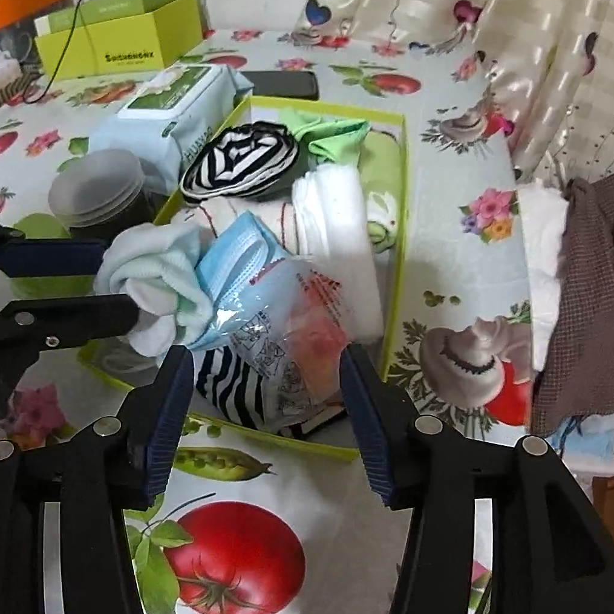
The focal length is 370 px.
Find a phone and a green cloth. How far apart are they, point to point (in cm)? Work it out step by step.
Phone: at (300, 84), depth ≈ 40.5 cm
Green cloth: at (330, 140), depth ≈ 20.6 cm
Gap in the image plane ≈ 13.5 cm
Depth gap = 40.5 - 20.6 = 19.9 cm
Total distance = √(gap in the image plane² + depth gap²) = √(13.5² + 19.9²) = 24.0 cm
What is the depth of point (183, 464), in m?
0.168
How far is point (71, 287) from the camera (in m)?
0.208
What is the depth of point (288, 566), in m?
0.131
